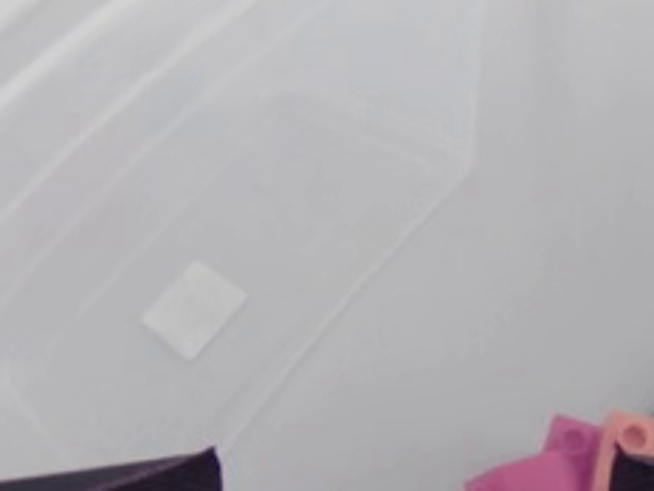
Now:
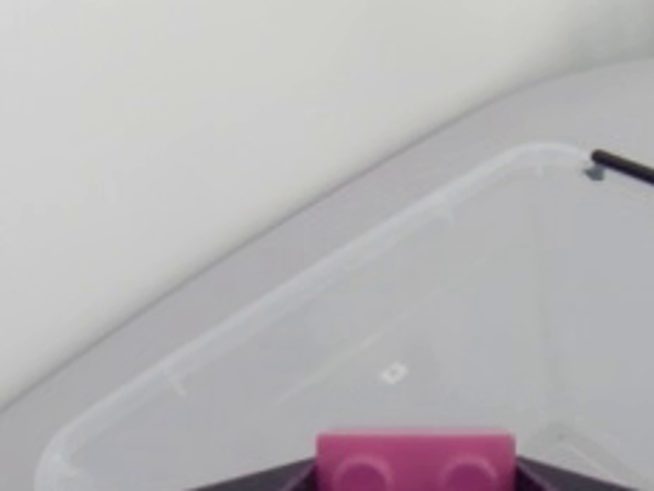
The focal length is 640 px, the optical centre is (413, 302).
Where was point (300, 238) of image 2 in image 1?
[51, 15]
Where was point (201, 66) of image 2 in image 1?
out of view
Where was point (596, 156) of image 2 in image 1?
out of view
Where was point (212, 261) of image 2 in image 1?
out of view
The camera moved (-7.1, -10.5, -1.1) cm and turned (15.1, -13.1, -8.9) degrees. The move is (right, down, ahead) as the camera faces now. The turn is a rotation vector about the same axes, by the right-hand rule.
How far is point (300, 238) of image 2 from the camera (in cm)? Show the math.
Same point in image 1: (51, 15)
Lens distortion: too large to triangulate
Depth by eye ≈ 63.1 cm
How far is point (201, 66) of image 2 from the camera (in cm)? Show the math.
Same point in image 1: out of view, so can't triangulate
Depth by eye ≈ 54.7 cm
